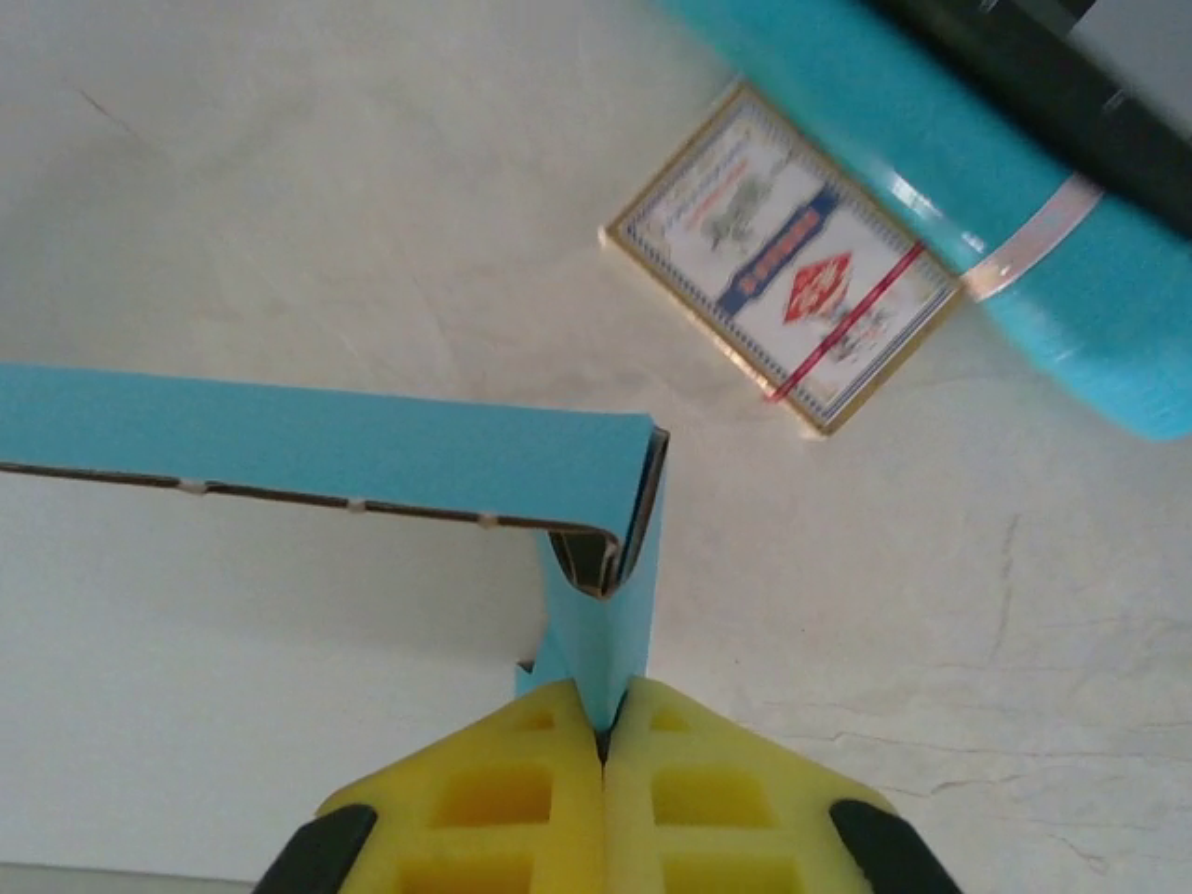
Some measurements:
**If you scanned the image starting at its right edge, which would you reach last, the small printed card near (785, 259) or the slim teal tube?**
The small printed card.

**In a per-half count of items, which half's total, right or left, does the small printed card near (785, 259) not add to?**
Left.

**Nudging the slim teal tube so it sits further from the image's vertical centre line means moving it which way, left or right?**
Right.

